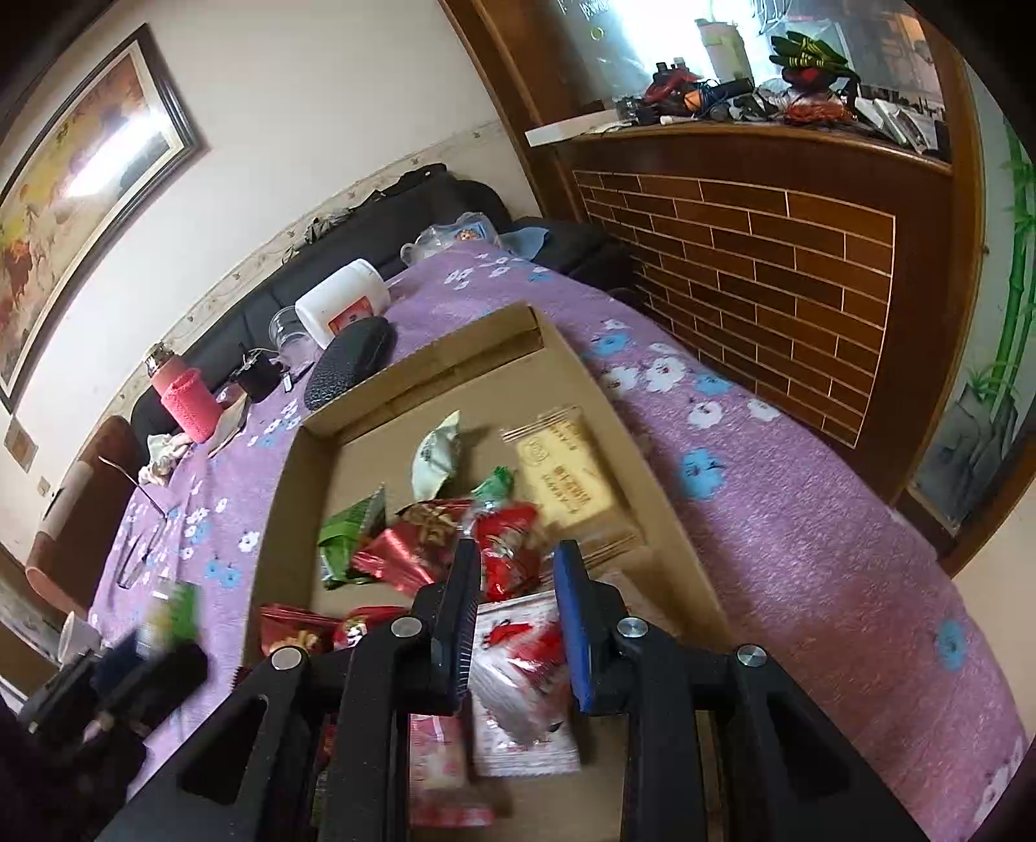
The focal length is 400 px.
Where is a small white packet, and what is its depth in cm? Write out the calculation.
Position in the image: (437, 454)
Endpoints: (415, 454), (456, 457)
Apparent size = sqrt((456 - 415)**2 + (457 - 454)**2) = 41 px
True size ~ 2.3 cm
Distance = focal length * true size / apparent size = 400 * 2.3 / 41 = 22.4 cm
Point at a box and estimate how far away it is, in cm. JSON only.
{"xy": [509, 366], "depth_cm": 28.4}
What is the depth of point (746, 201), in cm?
53.8
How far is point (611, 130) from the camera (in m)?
0.72
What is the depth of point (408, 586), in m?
0.15
